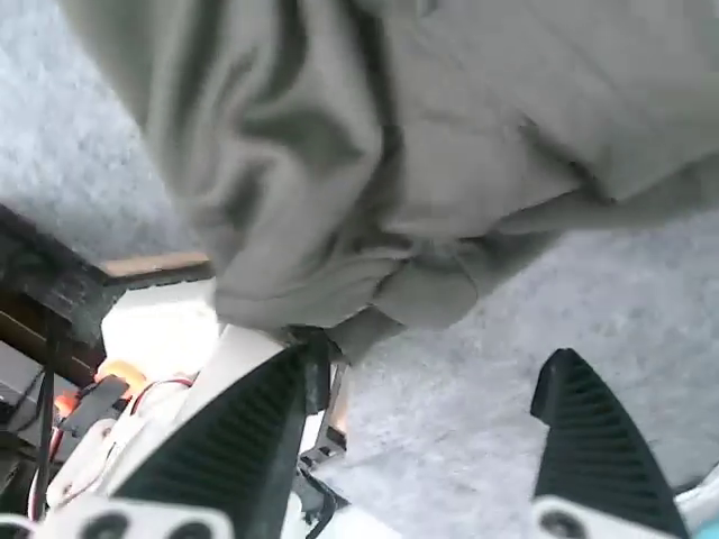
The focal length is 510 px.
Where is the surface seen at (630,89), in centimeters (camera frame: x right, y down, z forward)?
(7.3, -4.7, 13.5)

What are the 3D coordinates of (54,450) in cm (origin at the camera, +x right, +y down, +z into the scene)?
(-13.7, 8.5, 23.4)

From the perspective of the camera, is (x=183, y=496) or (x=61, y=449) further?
(x=61, y=449)

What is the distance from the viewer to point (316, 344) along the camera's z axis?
0.418 ft

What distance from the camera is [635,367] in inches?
7.63

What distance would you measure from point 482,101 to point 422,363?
112 millimetres

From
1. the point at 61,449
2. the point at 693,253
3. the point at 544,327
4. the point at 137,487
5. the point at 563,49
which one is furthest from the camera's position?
the point at 61,449

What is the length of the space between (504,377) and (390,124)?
119 millimetres

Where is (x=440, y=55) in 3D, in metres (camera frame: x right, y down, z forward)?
(0.024, -0.057, 0.139)

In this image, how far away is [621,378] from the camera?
0.199m

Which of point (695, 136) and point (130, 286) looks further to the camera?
point (130, 286)

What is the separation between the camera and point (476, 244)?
0.565ft

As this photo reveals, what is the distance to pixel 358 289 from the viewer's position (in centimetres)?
17.2

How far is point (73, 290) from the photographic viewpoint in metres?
0.226

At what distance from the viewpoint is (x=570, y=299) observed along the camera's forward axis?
180 millimetres

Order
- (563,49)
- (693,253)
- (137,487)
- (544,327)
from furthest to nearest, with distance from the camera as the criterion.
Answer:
(544,327) → (693,253) → (563,49) → (137,487)

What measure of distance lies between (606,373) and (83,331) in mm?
230

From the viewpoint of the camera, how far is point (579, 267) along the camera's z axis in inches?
6.77

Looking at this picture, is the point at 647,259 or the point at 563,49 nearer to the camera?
the point at 563,49

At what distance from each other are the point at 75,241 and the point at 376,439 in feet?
0.540

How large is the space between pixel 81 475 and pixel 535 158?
21.7 cm

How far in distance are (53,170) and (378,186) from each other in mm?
125

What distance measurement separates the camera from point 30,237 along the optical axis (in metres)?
0.212
